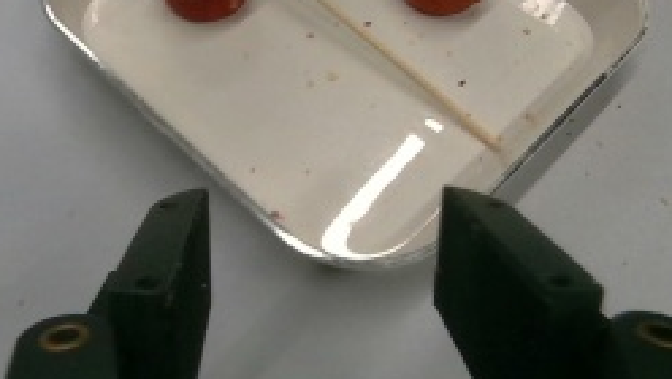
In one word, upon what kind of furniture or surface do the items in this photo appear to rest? Table
Is the thin skewer at (337, 12) or is the spot at pixel (234, 274) the farther one from the camera? Reply in plain English. Seen from the camera, of the thin skewer at (337, 12) and the spot at pixel (234, 274) the further one is the thin skewer at (337, 12).
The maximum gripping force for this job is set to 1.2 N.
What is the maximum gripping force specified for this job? The maximum gripping force is 1.2 N.
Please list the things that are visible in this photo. The photo shows a pale tray with a shiny rim, a thin wooden stick, two partly visible red objects, scattered crumbs and two dark gripper fingers.
How distant is the spot at pixel (234, 274) from the thin skewer at (337, 12)? Roughly is fine. Reply in plain English. Between the thin skewer at (337, 12) and the spot at pixel (234, 274), the distance is 0.10 m.
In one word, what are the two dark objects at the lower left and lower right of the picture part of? Gripper
Estimate the distance between the camera and the spot at pixel (462, 255). Roughly is fine. Reply in plain English. The depth at the spot at pixel (462, 255) is 0.09 m.
distance camera the spot at pixel (608, 25)
Roughly is fine. Reply in plain English. The spot at pixel (608, 25) sits 0.21 m from the camera.
